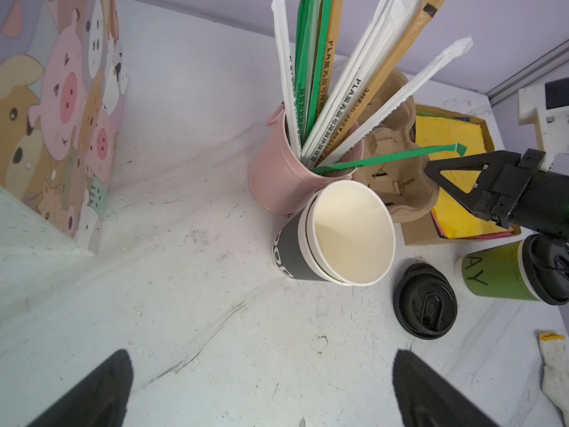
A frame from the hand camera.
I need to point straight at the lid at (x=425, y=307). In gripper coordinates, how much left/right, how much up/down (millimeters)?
right 221 mm, then down 179 mm
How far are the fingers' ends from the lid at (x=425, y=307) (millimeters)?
352 mm
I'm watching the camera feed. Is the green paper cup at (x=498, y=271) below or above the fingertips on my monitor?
above
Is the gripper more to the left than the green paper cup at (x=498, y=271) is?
yes
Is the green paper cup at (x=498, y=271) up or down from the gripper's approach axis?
down
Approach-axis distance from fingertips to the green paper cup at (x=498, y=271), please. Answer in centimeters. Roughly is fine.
24 cm
